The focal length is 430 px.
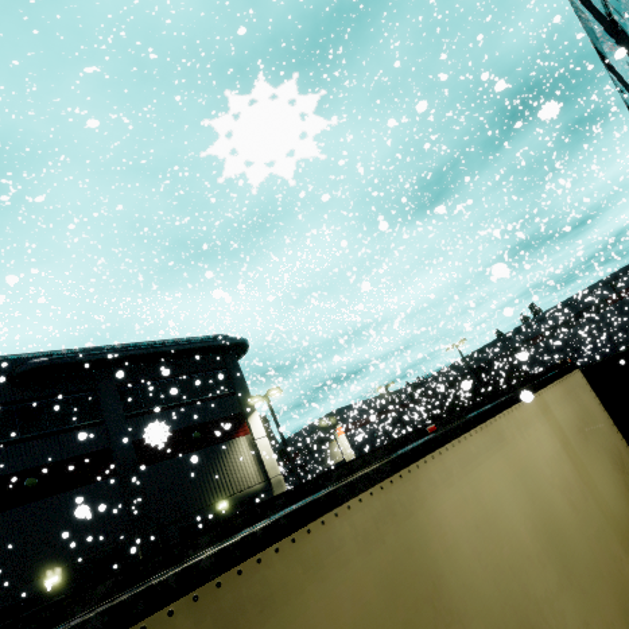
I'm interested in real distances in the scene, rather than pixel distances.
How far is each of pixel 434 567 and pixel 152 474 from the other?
22.8m

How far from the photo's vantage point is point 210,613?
6.55ft

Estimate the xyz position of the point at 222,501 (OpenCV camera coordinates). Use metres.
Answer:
(-4.99, 10.40, 24.17)

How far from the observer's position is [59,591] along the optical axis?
18552 mm

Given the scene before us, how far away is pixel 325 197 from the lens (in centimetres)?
890

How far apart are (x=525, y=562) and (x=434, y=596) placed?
127cm

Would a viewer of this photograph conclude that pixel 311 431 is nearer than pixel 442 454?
No

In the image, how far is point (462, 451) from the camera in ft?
12.5

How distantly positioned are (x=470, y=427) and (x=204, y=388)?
2497cm

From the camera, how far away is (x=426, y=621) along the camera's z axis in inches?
104

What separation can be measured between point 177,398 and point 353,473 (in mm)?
24733

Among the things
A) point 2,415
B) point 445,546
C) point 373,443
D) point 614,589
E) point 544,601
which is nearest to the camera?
point 445,546

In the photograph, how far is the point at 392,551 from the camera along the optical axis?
2.78 m

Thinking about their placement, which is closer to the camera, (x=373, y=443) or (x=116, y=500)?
(x=116, y=500)

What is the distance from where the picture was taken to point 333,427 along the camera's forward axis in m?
59.8

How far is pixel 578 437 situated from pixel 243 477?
2293cm

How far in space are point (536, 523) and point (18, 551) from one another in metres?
21.5

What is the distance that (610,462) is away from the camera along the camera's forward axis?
227 inches

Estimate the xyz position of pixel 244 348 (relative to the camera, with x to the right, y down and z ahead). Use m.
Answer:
(-4.63, 2.29, 29.47)

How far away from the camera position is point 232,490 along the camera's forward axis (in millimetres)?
24806

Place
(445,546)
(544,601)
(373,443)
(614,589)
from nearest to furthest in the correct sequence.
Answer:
(445,546)
(544,601)
(614,589)
(373,443)

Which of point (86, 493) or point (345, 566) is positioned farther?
point (86, 493)

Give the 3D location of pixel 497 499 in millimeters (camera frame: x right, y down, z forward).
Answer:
(1652, 1654, 3758)
